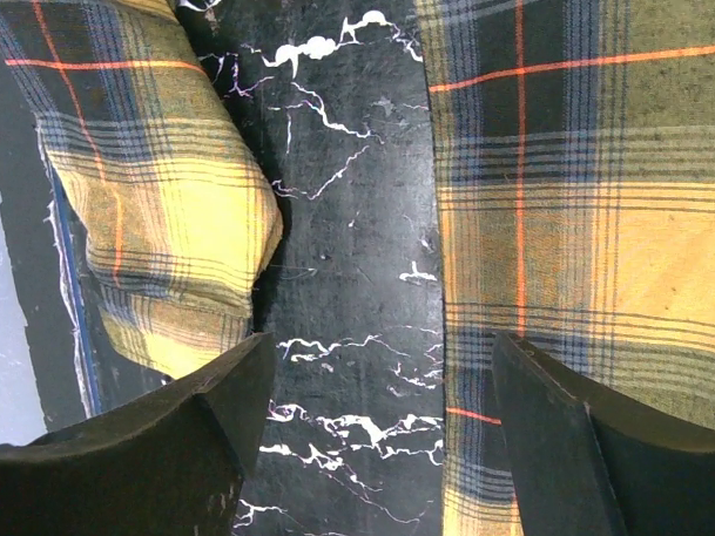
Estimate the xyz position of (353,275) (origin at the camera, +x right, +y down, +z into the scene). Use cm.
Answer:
(-0.1, 0.3, 22.5)

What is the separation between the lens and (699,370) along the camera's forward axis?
16.5cm

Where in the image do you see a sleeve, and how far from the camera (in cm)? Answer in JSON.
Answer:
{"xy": [173, 214], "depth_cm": 22.5}

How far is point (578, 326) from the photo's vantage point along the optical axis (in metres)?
0.18

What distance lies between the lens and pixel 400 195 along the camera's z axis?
20.7cm

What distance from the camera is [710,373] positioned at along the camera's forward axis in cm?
16.4

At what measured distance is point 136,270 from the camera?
9.54 inches

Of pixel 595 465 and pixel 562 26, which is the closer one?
pixel 595 465

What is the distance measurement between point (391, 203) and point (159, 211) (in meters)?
0.10

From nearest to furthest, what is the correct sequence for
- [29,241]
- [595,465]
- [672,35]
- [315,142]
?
1. [595,465]
2. [672,35]
3. [315,142]
4. [29,241]

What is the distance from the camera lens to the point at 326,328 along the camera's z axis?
238 mm

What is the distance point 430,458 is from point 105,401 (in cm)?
21.9

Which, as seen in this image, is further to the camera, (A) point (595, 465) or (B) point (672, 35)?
(B) point (672, 35)

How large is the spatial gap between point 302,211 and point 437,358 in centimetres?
8.8

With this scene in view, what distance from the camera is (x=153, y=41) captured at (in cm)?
20.4

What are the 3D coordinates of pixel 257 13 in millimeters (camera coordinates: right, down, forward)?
(-42, -108, 219)

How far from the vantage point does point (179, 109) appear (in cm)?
20.9

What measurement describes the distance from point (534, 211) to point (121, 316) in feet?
0.66
